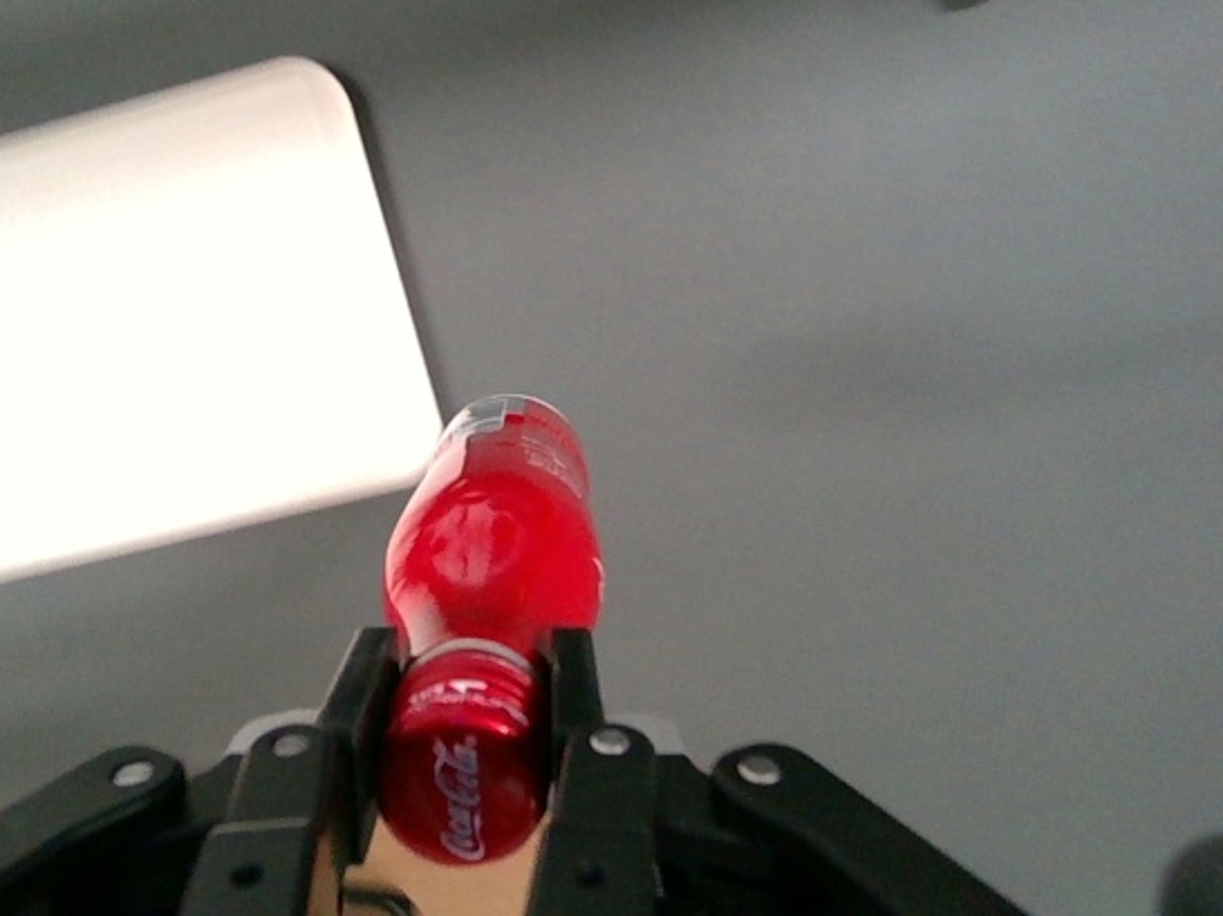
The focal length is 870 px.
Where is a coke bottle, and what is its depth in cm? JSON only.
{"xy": [489, 558], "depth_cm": 16.5}
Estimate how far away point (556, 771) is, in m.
0.117
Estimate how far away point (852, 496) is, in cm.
53.7
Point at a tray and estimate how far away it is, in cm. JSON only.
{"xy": [126, 312], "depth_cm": 53.0}
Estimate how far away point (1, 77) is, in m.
0.506
